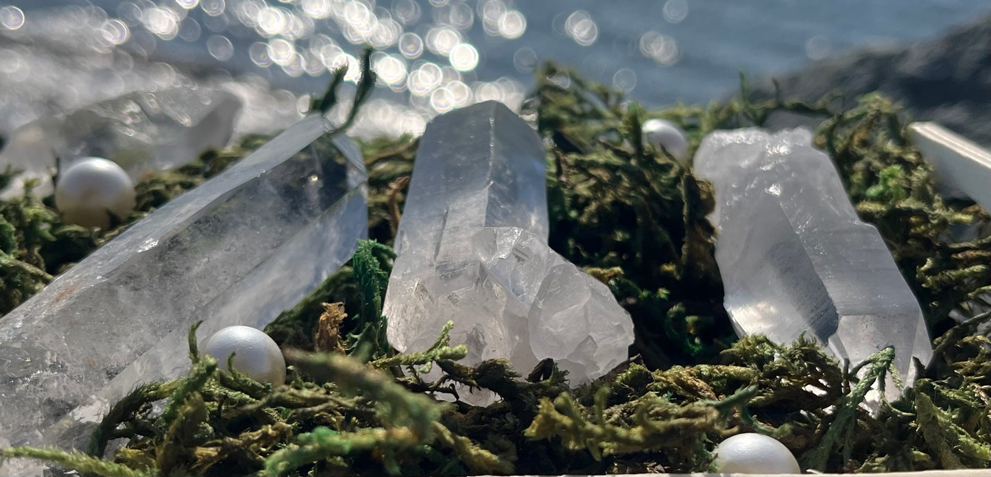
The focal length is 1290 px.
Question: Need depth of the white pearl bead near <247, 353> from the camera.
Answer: approximately 0.14 meters

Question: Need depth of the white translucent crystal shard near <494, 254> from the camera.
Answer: approximately 0.15 meters

